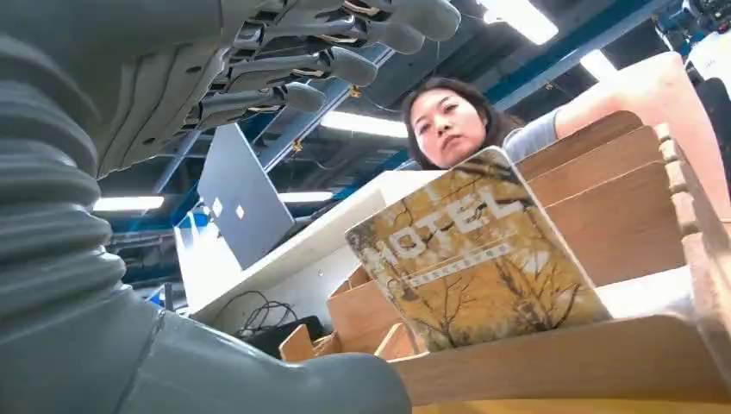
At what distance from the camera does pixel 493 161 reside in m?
0.088

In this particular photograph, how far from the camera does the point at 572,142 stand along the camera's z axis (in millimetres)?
210

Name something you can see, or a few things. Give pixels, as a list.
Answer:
- yellow-brown hotel card [475,254]
